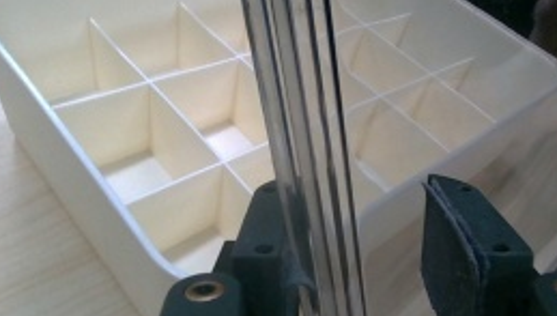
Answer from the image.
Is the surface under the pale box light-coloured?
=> Yes, it's light-coloured
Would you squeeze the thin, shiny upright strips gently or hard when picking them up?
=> Gently
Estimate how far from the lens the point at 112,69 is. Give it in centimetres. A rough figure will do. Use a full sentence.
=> The z-distance from the camera to the point at 112,69 is 27cm.
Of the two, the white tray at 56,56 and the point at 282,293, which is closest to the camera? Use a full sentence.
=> Of the white tray at 56,56 and the point at 282,293, the camera is closer to the point at 282,293.
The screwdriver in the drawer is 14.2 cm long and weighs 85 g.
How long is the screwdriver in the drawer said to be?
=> 14.2 cm
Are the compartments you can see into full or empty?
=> They look empty
